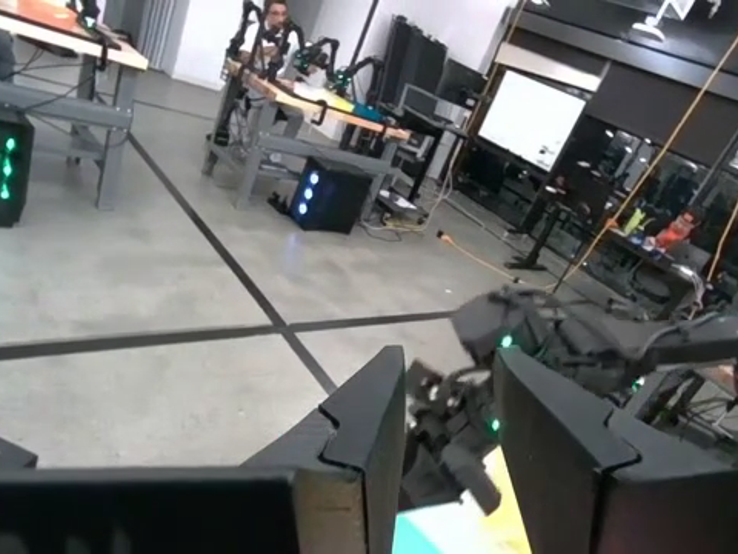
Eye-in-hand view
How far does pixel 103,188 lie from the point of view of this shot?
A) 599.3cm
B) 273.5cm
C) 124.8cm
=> B)
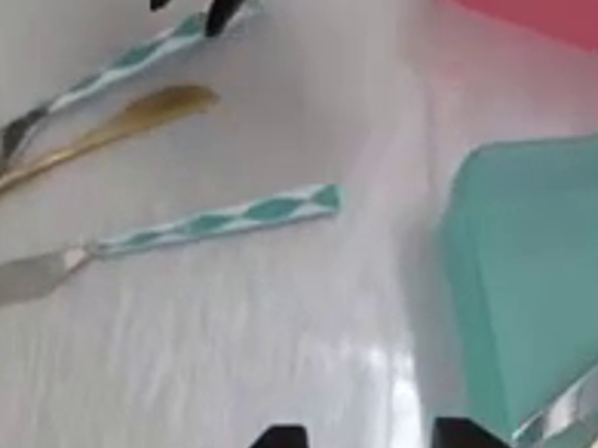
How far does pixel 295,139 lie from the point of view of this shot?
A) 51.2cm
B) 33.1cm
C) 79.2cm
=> A)
